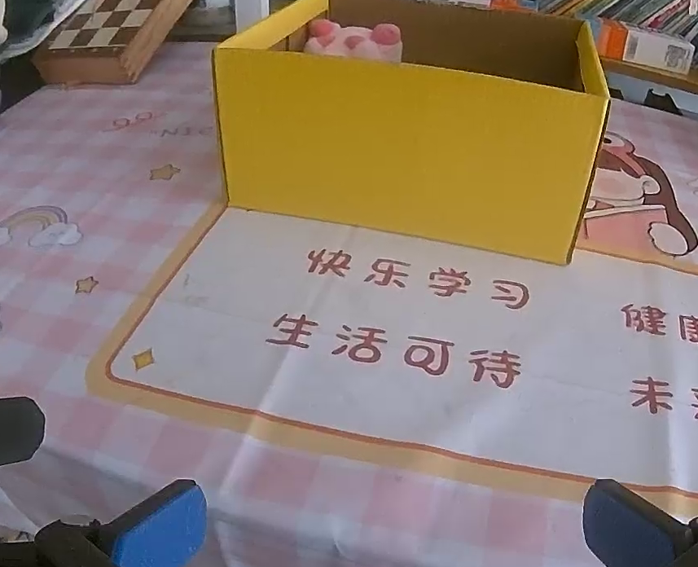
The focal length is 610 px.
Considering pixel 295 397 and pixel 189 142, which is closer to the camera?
pixel 295 397

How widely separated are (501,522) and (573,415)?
0.243 feet

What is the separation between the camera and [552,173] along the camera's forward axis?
33.7cm

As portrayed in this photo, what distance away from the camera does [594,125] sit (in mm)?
312

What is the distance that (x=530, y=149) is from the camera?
1.089 ft

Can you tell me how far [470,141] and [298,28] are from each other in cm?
20.6

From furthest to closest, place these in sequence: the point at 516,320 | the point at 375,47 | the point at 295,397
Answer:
1. the point at 375,47
2. the point at 516,320
3. the point at 295,397

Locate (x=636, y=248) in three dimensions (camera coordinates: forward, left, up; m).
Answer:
(0.395, -0.201, 0.028)

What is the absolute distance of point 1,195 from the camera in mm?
455

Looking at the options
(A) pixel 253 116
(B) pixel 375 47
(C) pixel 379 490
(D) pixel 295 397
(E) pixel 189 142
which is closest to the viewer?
(C) pixel 379 490

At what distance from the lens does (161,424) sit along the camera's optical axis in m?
0.276

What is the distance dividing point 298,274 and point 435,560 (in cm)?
19.4

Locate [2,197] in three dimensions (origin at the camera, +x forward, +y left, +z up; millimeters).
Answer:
(450, 291, 78)

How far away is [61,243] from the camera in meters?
0.394

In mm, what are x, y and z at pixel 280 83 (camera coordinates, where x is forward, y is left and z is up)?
(351, 42, 120)

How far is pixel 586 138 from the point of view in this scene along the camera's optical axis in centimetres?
31.8

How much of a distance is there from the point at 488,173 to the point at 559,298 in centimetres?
8.6

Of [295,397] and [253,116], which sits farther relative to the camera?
[253,116]

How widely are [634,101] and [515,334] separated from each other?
19.29 inches

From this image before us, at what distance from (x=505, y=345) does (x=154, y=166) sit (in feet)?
1.042

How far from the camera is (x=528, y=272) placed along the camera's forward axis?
369 millimetres

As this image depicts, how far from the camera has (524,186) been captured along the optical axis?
0.348 metres

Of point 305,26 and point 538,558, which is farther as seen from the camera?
point 305,26
